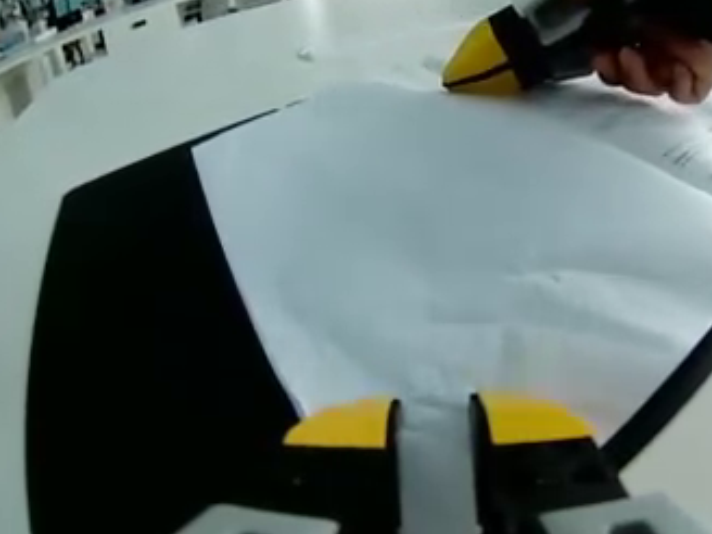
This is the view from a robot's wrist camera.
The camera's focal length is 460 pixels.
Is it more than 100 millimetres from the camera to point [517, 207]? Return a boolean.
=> True
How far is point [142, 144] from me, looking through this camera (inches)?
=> Roughly 13.3 inches.
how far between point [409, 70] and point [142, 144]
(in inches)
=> Roughly 8.8 inches.
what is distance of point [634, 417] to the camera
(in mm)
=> Roughly 109 millimetres.
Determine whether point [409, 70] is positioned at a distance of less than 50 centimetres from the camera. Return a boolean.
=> True
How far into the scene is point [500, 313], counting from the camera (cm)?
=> Roughly 14.6 centimetres.
